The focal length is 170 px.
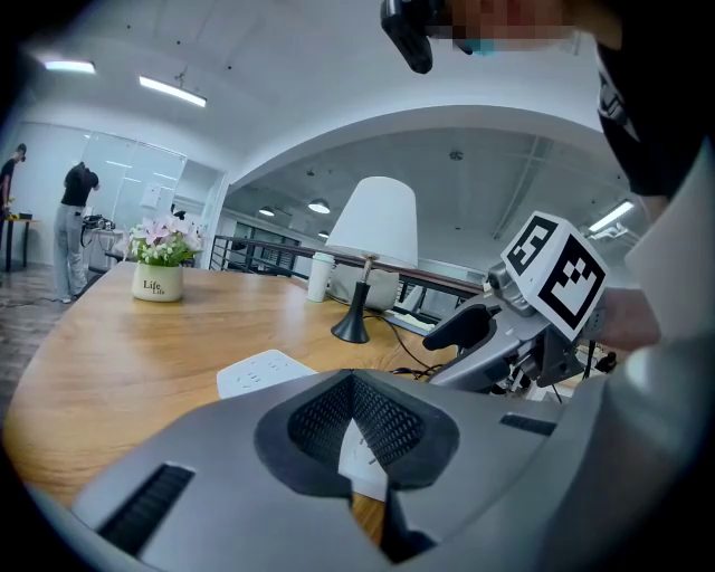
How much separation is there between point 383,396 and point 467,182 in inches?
145.81

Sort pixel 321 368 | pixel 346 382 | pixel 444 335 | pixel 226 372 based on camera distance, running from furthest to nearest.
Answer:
pixel 321 368, pixel 444 335, pixel 226 372, pixel 346 382

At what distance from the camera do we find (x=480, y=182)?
2.306 metres

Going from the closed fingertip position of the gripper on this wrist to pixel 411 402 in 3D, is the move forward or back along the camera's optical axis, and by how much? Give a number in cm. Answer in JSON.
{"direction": "back", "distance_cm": 4.9}

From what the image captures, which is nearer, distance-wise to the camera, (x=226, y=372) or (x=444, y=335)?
(x=226, y=372)

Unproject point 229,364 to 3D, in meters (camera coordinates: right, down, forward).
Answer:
(-0.168, 0.105, 0.183)

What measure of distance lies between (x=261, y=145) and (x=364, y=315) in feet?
11.157

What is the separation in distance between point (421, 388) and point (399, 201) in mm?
321

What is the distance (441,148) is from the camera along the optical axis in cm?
194.3

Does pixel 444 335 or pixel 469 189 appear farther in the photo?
pixel 469 189

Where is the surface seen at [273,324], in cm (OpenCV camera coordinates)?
(-17.9, 8.4, 34.5)

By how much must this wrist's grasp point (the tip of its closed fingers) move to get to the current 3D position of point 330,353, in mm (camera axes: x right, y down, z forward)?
(-53, 71, 186)

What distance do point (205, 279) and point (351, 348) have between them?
57.7 cm

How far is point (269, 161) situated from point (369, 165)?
1876mm

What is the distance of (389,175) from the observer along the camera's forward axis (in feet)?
9.979

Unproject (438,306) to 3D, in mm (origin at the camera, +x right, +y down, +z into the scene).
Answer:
(2696, 657, 5085)

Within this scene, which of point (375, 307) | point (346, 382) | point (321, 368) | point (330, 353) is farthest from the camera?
point (375, 307)

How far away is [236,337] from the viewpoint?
0.812ft

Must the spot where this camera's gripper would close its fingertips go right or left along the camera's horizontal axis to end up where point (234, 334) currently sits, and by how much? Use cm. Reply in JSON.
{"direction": "left", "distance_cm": 22.1}

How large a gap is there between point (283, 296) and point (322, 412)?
567 millimetres

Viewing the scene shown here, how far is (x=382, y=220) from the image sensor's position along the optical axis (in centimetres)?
29.4

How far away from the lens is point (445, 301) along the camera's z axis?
196.21 inches

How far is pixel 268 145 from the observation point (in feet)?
6.636

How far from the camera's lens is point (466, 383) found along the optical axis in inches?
4.44

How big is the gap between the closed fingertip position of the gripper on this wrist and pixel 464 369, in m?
0.084

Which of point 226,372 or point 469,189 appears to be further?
point 469,189

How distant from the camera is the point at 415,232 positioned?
0.329 meters
